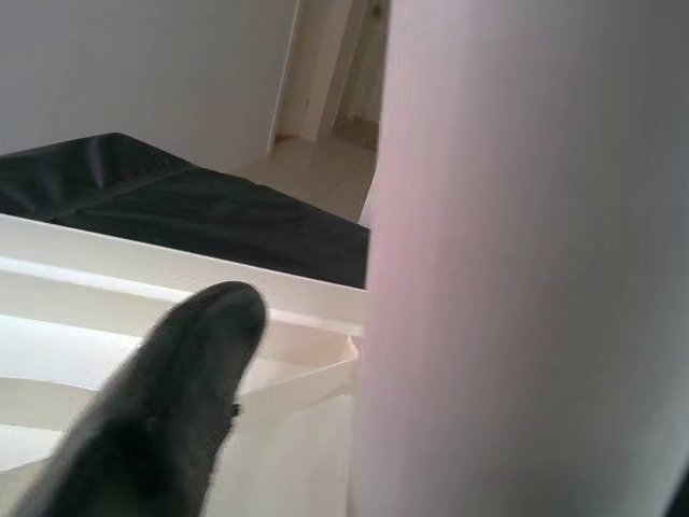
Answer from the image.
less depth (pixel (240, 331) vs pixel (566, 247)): pixel (566, 247)
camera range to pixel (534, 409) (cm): 5
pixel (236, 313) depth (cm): 9
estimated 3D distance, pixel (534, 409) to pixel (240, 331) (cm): 5
